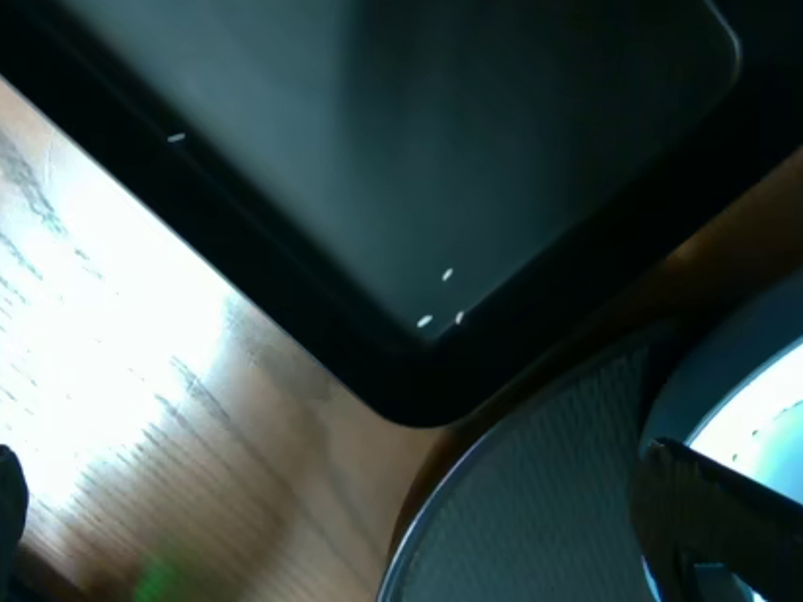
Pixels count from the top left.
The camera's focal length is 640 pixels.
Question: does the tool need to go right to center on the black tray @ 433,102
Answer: Yes.

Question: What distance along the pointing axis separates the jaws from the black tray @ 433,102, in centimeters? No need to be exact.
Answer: 16 centimeters.

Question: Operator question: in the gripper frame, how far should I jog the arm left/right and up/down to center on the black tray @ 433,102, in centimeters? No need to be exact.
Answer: 4 centimeters right; 2 centimeters up.

